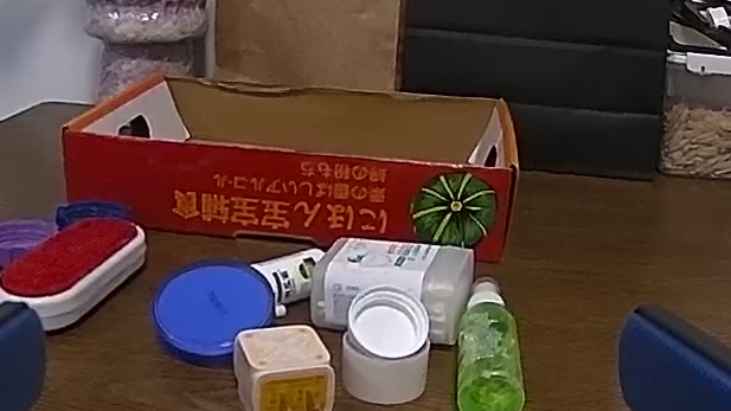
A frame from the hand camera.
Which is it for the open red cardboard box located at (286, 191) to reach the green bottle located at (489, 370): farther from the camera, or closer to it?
closer
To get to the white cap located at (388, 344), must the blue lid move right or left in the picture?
right
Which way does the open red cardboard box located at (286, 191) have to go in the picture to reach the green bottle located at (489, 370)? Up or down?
down
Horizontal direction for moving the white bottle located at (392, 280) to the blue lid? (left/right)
left
